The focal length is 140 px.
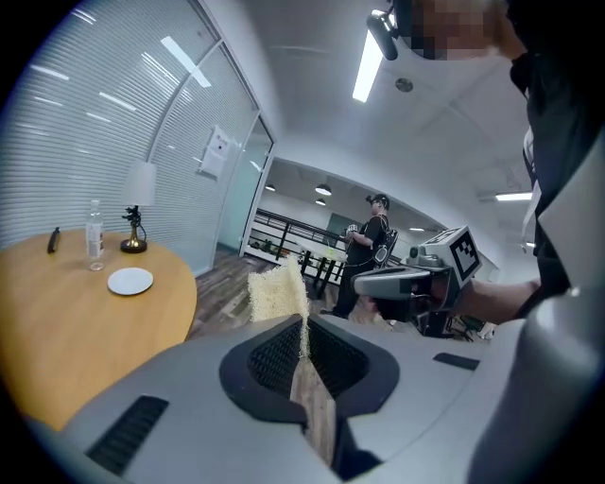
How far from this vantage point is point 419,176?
96.80 inches

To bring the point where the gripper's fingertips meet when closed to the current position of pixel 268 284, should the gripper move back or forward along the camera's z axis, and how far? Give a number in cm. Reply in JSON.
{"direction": "forward", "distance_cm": 2.3}

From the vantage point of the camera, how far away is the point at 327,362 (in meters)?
0.079

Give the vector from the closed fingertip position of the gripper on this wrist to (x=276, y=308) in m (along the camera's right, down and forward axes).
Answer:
(-0.031, 0.005, 0.014)

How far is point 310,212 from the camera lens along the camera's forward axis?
3935 mm

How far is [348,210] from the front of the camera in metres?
3.857

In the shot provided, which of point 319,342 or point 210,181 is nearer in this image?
point 319,342

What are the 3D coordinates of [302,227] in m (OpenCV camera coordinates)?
(0.005, -0.407, 3.230)

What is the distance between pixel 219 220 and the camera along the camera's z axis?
176.4cm

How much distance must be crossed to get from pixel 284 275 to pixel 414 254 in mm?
224

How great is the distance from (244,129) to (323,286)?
2495 mm

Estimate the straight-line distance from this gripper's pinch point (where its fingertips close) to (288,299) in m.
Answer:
0.024

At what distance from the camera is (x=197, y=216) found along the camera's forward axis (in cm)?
133.4

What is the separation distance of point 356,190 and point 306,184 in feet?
4.580

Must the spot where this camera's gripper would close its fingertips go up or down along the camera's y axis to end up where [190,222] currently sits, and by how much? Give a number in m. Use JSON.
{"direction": "up", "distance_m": 0.291}

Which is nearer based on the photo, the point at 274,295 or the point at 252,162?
the point at 274,295

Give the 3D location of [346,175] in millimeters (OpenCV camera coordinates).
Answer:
(893, -1402, 2622)

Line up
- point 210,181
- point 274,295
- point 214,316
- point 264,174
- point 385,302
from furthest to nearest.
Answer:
point 264,174
point 210,181
point 214,316
point 385,302
point 274,295

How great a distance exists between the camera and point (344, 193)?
374.5 cm

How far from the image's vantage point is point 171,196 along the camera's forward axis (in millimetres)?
942

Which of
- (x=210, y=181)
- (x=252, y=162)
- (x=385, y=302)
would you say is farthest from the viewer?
(x=252, y=162)

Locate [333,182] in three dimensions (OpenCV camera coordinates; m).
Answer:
(0.862, -1.713, 3.684)

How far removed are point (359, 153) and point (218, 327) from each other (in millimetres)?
3534

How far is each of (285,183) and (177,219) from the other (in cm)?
312.5

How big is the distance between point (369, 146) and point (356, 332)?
3.442 metres

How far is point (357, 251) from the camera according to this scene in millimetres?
1553

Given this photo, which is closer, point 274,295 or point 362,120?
point 274,295
